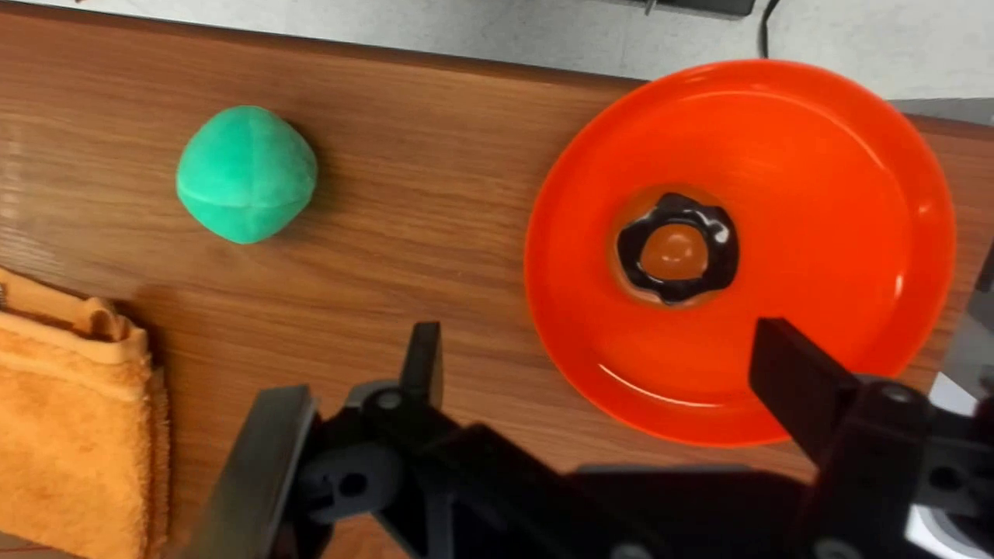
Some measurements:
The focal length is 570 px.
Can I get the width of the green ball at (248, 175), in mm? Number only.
61

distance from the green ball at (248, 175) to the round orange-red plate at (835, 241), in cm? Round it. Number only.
27

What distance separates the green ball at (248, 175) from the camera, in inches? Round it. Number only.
10

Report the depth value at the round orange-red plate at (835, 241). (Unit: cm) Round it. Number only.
26

